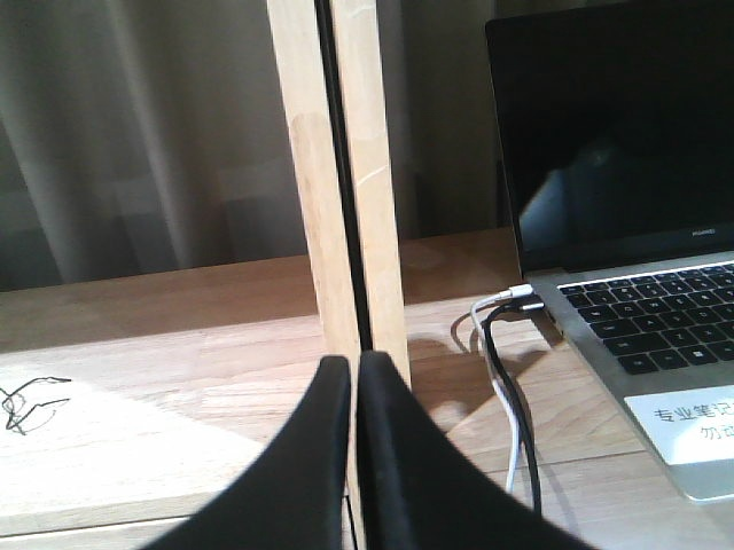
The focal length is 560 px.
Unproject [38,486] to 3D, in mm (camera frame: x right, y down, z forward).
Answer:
(-186, 138, 336)

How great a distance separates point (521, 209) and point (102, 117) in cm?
43.7

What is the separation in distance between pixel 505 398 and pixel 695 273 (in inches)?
8.20

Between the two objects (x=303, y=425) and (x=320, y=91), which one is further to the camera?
(x=320, y=91)

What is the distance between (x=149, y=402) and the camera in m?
0.396

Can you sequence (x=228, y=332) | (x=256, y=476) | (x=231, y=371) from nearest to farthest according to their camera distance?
1. (x=256, y=476)
2. (x=231, y=371)
3. (x=228, y=332)

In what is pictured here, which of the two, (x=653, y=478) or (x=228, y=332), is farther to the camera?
(x=228, y=332)

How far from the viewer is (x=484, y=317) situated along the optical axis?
1.442ft

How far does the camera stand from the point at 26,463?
35.4cm

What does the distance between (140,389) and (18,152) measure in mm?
342

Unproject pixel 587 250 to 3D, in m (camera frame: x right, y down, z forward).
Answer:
(0.193, -0.002, 0.472)

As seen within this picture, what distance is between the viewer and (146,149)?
2.044ft

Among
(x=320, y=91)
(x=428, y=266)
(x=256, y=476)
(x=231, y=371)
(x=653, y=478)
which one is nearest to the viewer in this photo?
(x=256, y=476)

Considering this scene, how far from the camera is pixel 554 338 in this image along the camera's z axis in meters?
0.411

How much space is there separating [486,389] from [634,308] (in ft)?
0.428

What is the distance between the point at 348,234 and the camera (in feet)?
0.882

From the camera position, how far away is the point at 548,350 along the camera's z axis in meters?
0.399

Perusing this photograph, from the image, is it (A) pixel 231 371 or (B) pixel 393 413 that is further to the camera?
(A) pixel 231 371

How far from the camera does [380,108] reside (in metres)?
0.243

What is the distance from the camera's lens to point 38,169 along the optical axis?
24.10 inches

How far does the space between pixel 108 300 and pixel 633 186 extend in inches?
19.03

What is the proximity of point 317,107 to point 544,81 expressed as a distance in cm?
30.2

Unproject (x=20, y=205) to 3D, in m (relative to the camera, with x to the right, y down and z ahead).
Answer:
(-0.371, -0.052, 0.635)
